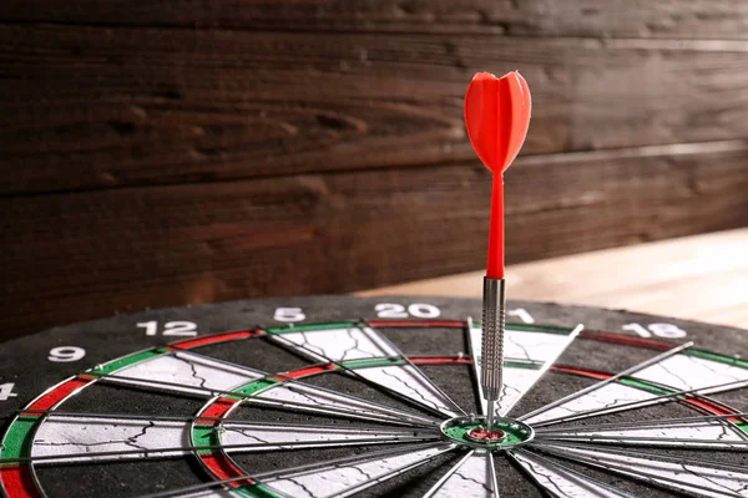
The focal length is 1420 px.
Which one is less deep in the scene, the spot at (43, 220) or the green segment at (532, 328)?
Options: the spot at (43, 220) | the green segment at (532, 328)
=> the green segment at (532, 328)
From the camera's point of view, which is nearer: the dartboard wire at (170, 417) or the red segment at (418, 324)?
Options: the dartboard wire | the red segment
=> the dartboard wire
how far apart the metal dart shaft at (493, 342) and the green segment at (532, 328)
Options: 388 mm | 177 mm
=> 177 mm
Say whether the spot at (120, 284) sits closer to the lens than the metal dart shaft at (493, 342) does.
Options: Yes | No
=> No
